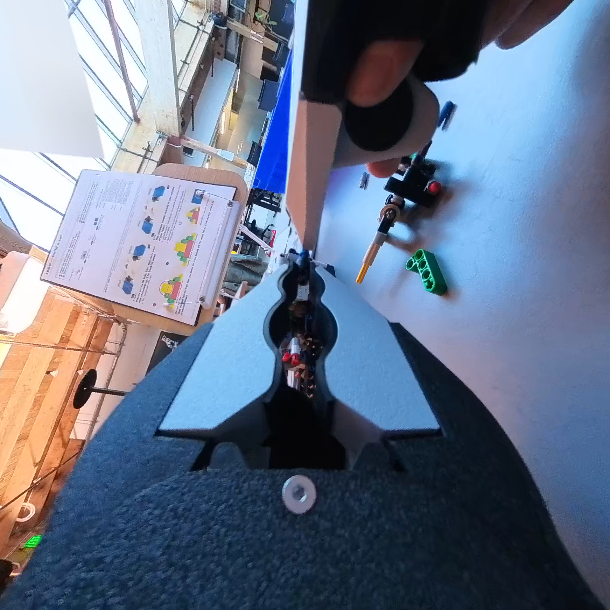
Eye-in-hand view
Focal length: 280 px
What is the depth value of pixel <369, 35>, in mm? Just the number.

81

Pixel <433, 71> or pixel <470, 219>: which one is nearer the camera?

pixel <433, 71>

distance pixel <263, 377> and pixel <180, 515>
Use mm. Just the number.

34

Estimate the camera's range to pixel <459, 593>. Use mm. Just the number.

41

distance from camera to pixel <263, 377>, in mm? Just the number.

77

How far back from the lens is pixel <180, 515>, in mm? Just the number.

48

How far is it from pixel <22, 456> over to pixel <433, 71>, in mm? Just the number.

7456

